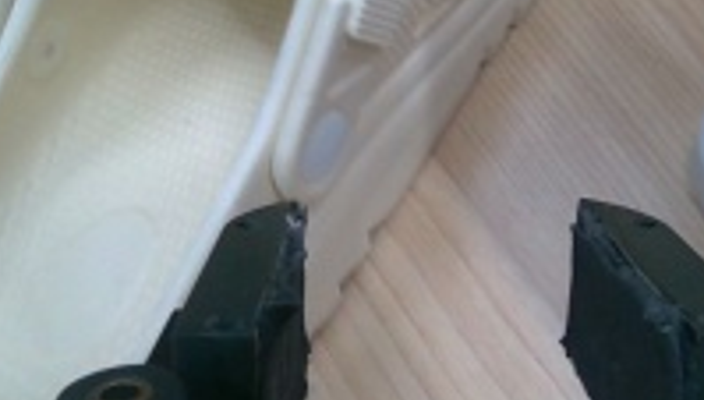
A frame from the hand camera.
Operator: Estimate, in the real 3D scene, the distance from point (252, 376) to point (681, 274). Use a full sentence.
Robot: From point (252, 376) to point (681, 274) it is 5 cm.
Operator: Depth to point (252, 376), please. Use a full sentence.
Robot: Relative to the camera, point (252, 376) sits at a depth of 7 cm.
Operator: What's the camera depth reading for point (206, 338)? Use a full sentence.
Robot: The camera is separated from point (206, 338) by 7 cm.
